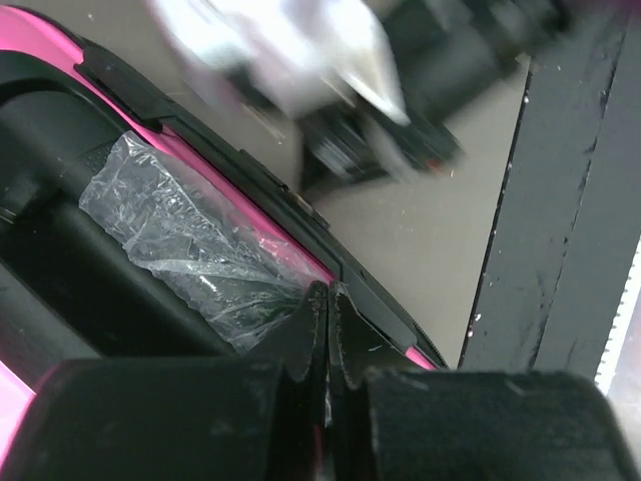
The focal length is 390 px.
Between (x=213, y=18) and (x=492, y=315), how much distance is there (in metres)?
0.329

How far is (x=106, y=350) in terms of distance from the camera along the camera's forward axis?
152 mm

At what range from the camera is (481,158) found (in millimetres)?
325

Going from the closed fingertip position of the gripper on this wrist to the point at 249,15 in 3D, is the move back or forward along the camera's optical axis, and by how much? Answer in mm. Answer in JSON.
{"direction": "back", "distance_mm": 66}

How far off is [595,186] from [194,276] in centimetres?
32.2

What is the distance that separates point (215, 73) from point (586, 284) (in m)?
0.349

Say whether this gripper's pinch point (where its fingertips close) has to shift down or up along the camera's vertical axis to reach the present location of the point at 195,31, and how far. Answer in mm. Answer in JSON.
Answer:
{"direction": "up", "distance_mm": 66}

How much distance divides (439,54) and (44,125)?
174mm

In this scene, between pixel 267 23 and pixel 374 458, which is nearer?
pixel 374 458

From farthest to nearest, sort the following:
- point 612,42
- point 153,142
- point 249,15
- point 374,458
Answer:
point 612,42 → point 153,142 → point 249,15 → point 374,458

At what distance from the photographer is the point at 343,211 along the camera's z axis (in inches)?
13.44

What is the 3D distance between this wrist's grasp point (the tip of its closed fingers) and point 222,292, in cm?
4.3

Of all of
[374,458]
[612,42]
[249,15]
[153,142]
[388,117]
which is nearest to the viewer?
[374,458]

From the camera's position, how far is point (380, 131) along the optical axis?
14.0cm

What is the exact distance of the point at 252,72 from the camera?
0.097 m

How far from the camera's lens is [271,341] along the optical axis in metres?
0.090

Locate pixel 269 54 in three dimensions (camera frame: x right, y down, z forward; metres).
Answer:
(-0.013, -0.044, 0.093)

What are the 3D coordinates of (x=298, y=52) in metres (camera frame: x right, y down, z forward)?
(-0.007, -0.046, 0.095)

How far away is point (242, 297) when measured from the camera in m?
0.156

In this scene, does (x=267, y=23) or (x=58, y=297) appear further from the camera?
(x=58, y=297)

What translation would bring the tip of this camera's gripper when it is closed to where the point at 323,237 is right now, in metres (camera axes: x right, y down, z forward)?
(-0.002, -0.021, 0.053)

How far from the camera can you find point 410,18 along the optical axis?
0.143m

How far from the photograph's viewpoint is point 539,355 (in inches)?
13.43

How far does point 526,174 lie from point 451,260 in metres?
0.093

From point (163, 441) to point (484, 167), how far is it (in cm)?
33.8

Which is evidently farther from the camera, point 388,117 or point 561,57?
point 561,57

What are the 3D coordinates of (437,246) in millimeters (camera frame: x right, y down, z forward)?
(97, 4, 340)
